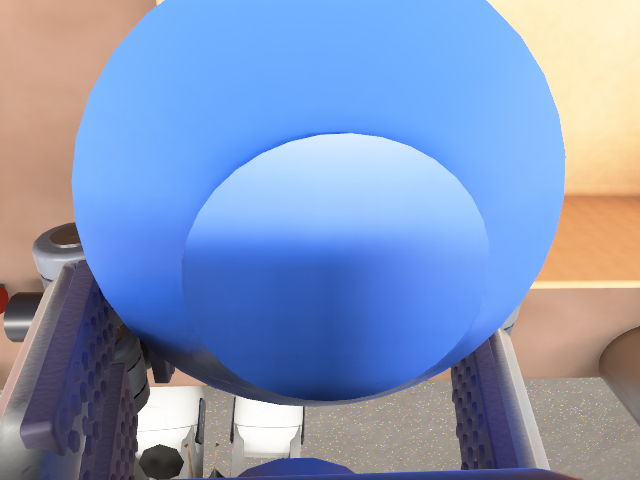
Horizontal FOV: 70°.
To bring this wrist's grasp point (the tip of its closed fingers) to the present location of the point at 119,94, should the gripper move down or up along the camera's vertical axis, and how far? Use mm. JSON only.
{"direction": "up", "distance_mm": 19}

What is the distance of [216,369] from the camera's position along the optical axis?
70mm

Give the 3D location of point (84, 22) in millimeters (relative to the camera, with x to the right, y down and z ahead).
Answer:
(-105, -97, 204)

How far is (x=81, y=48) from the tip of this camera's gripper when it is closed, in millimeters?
156

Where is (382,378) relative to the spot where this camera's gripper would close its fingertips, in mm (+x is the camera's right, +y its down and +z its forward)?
(16, 16, -74)

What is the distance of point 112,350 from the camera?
3.29 inches

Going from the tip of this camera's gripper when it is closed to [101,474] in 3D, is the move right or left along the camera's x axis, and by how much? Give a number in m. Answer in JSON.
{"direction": "left", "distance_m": 0.028}

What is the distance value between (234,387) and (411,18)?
0.060m

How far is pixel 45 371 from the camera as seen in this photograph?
0.196 feet

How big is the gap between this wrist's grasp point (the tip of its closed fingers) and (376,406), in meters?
1.511

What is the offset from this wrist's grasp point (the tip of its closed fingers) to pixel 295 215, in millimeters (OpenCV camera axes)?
(5, -5, -85)

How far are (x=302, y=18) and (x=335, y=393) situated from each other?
45 mm

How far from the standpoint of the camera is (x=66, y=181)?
0.240 metres

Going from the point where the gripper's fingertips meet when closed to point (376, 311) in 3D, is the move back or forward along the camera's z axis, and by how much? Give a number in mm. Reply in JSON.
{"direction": "back", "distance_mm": 79}

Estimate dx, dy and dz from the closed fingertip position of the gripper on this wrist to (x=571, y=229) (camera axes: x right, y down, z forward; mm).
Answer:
(128, -7, 85)

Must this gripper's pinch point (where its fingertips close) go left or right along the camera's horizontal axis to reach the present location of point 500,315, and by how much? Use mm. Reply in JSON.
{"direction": "right", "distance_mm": 37}

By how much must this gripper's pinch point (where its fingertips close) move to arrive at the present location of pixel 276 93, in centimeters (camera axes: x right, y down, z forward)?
(0.3, -1.8, -8.3)

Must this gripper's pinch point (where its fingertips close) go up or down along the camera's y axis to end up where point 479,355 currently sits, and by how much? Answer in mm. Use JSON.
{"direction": "down", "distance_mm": 19}

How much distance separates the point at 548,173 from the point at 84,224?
0.209 ft

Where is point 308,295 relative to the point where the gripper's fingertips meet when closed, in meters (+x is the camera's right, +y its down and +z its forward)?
(0.007, 0.004, -0.080)
